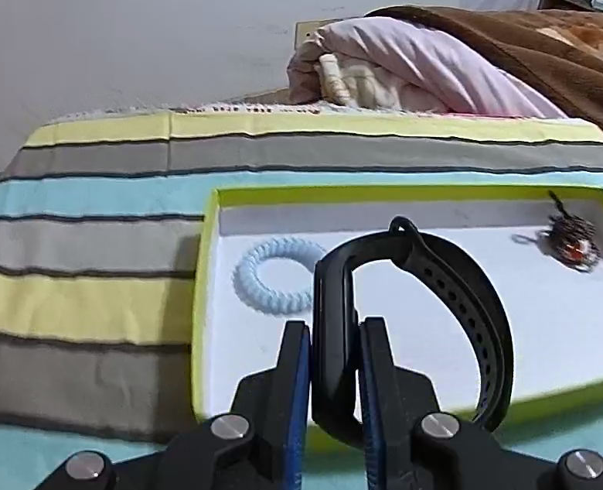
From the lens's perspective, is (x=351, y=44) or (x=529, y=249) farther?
(x=351, y=44)

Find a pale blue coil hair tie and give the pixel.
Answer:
(274, 275)

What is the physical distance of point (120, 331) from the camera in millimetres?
231

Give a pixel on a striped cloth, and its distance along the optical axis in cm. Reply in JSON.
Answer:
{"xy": [69, 321], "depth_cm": 23.1}

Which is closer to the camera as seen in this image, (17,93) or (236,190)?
(236,190)

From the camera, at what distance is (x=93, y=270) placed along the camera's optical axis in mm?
262

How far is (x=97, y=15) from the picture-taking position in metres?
1.01

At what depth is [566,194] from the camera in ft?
0.98

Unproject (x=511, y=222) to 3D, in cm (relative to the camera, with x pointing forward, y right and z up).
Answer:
(30.6, 14.5, 1.4)

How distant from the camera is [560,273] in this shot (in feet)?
0.90

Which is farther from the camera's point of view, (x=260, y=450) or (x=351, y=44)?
(x=351, y=44)

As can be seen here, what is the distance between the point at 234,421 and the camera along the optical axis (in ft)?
0.27

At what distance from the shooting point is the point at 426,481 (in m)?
0.07

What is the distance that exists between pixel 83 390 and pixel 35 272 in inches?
3.69

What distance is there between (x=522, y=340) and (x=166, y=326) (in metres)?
0.19

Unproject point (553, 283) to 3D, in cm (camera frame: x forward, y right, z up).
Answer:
(26.7, 15.7, -2.6)

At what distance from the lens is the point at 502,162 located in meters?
0.37

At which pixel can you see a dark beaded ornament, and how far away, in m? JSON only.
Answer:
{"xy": [571, 240], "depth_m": 0.281}

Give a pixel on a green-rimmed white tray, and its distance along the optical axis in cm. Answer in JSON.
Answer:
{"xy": [571, 344], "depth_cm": 23.1}

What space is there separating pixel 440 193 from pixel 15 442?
276 mm

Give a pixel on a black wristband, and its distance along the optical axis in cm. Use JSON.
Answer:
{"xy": [417, 321], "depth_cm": 24.5}

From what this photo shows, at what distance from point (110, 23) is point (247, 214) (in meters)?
1.03
